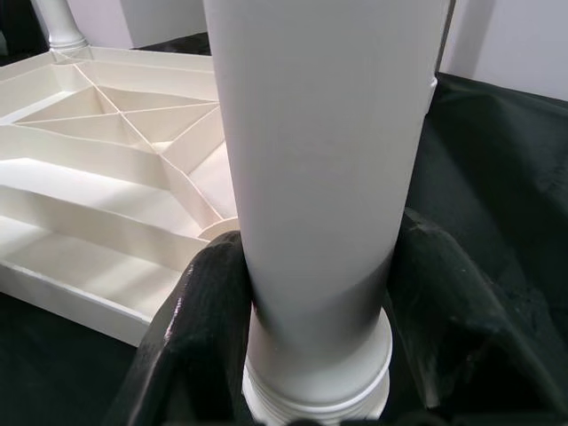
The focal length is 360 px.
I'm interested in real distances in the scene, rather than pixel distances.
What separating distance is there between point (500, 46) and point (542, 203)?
230mm

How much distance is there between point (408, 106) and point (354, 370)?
63 millimetres

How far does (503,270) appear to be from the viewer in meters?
0.193

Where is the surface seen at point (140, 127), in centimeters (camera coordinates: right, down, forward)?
(-12.1, -6.7, 30.0)

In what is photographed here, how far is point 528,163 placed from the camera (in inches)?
11.31

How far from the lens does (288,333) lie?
80mm

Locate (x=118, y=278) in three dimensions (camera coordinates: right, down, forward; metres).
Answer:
(-0.090, 0.038, 0.192)

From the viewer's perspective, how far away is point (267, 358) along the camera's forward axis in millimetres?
89

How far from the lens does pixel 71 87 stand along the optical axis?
1.319ft

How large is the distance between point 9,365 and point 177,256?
80mm

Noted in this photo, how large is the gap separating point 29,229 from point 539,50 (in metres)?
0.473

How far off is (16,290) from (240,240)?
0.149 meters

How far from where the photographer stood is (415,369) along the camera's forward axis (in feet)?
0.227

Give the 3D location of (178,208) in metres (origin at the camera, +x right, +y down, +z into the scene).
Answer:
(-0.072, 0.000, 0.242)

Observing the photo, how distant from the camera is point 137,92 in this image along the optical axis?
1.198 ft

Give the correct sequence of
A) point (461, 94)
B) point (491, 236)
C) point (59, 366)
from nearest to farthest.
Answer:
point (59, 366)
point (491, 236)
point (461, 94)

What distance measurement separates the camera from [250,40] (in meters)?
0.054

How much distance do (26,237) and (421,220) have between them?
23.2cm

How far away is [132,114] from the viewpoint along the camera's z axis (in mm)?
300

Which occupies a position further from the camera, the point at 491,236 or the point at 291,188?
the point at 491,236

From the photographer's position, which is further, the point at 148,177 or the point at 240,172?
the point at 148,177

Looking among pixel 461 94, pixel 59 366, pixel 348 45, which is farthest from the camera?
pixel 461 94

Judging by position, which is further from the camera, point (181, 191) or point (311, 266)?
point (181, 191)
